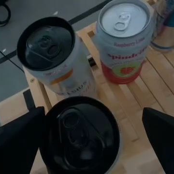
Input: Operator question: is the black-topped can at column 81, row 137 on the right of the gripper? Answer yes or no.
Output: no
